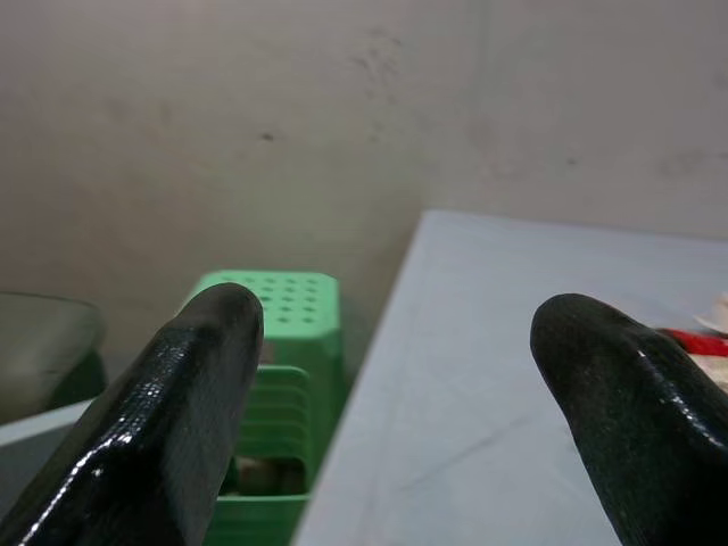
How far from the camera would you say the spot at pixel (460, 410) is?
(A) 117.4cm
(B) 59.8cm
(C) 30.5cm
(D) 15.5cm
C
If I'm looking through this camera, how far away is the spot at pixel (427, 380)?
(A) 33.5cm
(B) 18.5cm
A
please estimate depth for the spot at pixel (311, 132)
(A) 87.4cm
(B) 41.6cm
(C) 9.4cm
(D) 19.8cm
A
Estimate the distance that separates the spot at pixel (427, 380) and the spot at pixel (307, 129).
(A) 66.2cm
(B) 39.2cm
A
